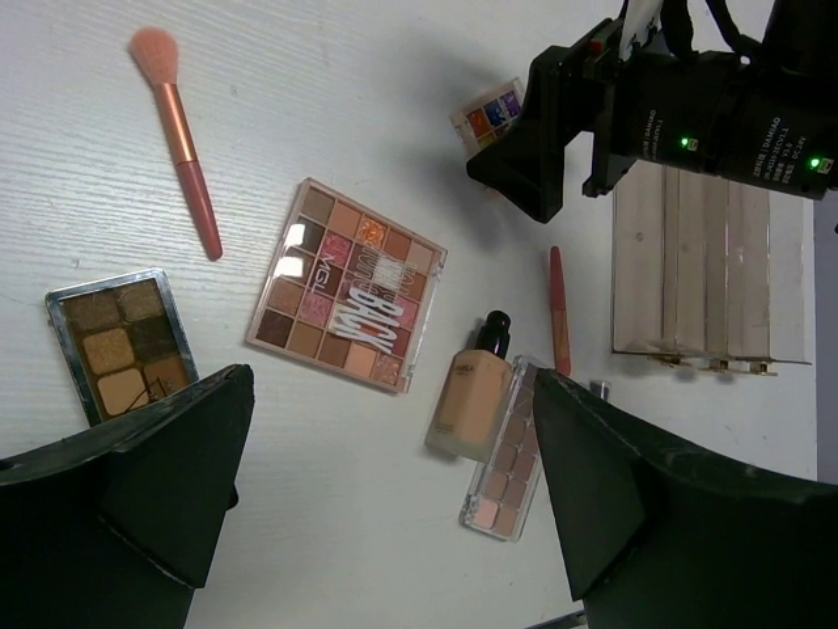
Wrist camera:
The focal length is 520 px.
If the photo were rotated a quarter turn counterclockwise, would the brown palette at (122, 342) end up nearer the bottom or top?
bottom
Sweeping a ruler's edge bottom-to-top across the picture, which object does it meet first, the beige bottle at (473, 393) or the square pink palette at (346, 286)?
the beige bottle
If every pixel's x is replaced by image width minus x, does the brown palette at (122, 342) then sit to the right or left of the square pink palette at (346, 286)?
right
A speaker who always confuses left and right asks for 'the right one' of the narrow nude palette at (506, 452) and the square pink palette at (346, 286) in this picture. Which do they actually want, the square pink palette at (346, 286) or the narrow nude palette at (506, 452)?
the square pink palette
